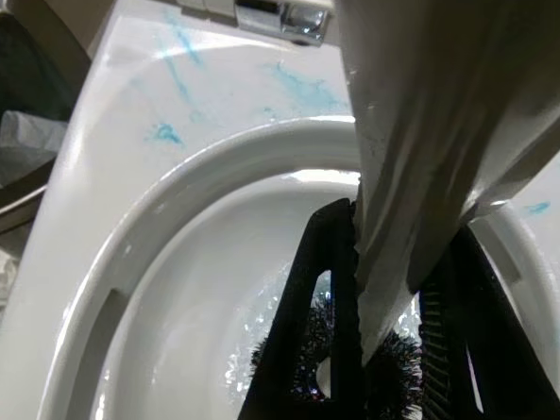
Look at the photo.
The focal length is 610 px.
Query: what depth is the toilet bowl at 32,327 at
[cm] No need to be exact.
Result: 36 centimeters
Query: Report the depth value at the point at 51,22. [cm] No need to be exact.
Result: 60 centimeters
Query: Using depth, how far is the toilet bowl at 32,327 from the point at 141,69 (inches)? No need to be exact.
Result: 7 inches
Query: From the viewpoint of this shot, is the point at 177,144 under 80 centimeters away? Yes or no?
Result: yes
